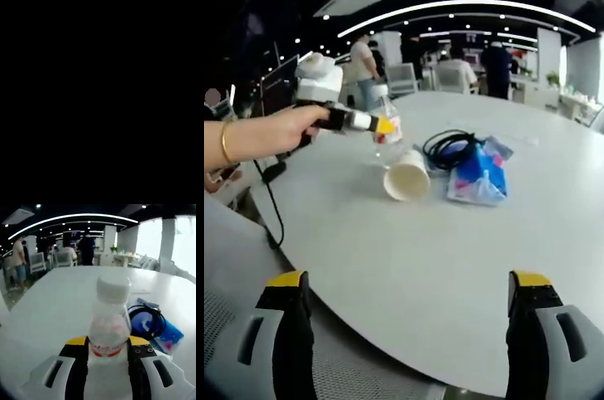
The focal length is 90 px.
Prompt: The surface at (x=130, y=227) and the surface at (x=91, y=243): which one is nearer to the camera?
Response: the surface at (x=91, y=243)

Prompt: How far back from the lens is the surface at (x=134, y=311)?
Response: 0.24 m

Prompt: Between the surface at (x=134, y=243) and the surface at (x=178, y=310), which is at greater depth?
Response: the surface at (x=134, y=243)

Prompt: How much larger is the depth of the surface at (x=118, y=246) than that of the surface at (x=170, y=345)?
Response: 5.08 m

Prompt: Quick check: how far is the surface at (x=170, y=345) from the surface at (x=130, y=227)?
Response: 5.76 m

